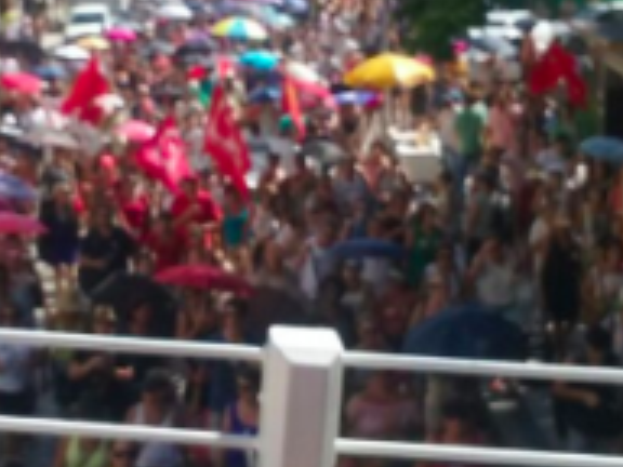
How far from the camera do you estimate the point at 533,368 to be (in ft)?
11.2

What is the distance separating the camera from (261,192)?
18.4 meters

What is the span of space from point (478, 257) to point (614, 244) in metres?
1.09

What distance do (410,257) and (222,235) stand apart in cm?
238

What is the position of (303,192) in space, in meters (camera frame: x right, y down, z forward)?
(-0.08, -0.37, 18.42)

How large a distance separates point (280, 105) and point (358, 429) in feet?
54.6

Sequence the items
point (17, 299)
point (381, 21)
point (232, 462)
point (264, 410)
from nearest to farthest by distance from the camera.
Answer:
point (264, 410) < point (232, 462) < point (17, 299) < point (381, 21)

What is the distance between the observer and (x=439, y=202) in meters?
19.9

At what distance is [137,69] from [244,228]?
16246 mm

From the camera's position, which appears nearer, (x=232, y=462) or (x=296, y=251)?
(x=232, y=462)

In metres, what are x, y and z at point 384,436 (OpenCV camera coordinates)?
(0.37, 1.03, 10.25)

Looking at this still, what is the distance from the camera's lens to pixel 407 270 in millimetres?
15735

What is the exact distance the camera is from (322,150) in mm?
22657

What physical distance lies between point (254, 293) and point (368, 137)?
520 inches

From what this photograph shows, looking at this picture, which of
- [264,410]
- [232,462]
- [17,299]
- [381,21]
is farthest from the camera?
[381,21]

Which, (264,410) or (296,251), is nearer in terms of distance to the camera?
(264,410)

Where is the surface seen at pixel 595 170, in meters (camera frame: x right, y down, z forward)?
(2.62, -0.59, 18.90)

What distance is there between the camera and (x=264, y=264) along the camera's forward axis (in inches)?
602

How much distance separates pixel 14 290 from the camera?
14.8 meters

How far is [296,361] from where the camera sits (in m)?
3.36

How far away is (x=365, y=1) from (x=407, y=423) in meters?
36.9

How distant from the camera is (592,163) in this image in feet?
62.5
